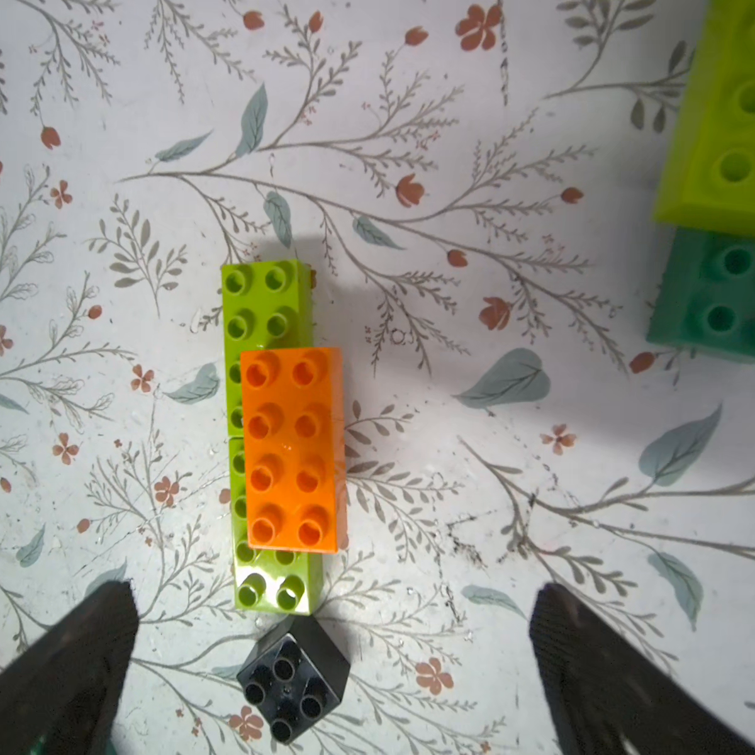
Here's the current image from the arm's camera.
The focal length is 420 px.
**Say how far the tool tip is from the orange brick at [294, 451]. (Unit: centimeters) Roughly is fine. Say it as you would aloud.**
Five centimetres.

**What is the Euclidean distance from the gripper fingertips to the black square brick at [294, 679], in centimeters? Roughly is fine. Say it as you would aloud.**
Ten centimetres.

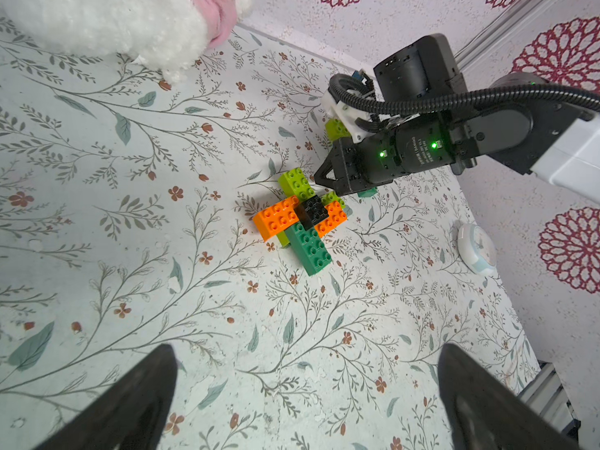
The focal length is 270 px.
**Say how far the tool tip is from the small black brick at [312, 210]. (Unit: centimeters) Roughly is fine. Say it as you would aloud.**
Twenty-six centimetres.

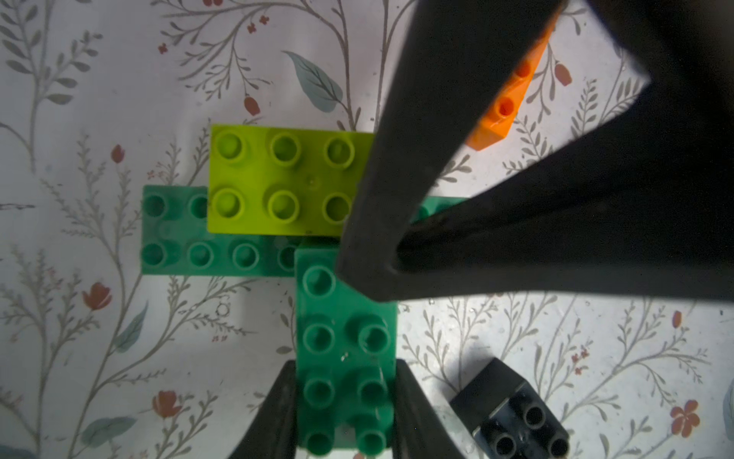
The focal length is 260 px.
**Say how far the tool tip is from the lime green brick at [286, 179]. (Unit: centimeters) Roughly is fine. Say it as you would aloud.**
Seven centimetres.

